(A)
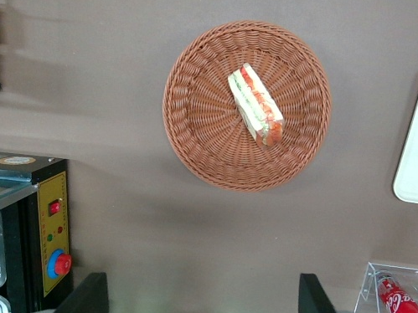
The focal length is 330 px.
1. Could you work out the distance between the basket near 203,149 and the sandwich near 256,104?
16 cm
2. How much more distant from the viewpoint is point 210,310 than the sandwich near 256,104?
21 cm
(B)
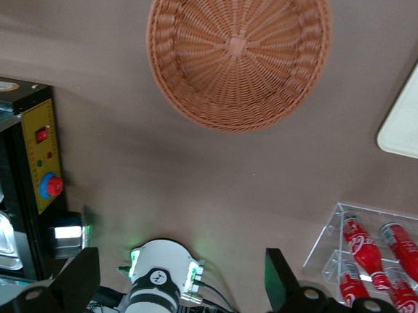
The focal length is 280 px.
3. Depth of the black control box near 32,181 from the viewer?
54 cm
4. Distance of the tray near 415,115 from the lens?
53 cm
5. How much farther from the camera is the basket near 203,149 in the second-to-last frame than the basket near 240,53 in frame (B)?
12 cm
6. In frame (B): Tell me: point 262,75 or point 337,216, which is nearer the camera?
point 262,75
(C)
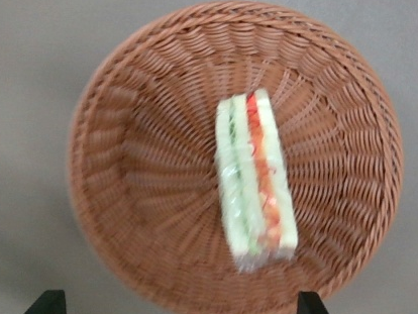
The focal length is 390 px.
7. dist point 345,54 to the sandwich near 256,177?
12 cm
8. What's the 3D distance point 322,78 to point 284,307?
22 cm
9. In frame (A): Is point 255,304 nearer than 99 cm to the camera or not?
yep
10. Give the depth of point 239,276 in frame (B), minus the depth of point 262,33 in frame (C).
46 cm
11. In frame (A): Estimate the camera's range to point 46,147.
68 cm
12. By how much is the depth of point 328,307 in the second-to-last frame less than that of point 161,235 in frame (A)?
60 cm
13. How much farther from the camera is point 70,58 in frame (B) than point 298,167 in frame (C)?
16 cm
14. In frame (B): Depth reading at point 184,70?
52 cm
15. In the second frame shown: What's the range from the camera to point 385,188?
62 cm
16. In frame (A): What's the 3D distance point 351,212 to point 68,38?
64 cm
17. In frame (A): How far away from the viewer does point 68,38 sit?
63 cm
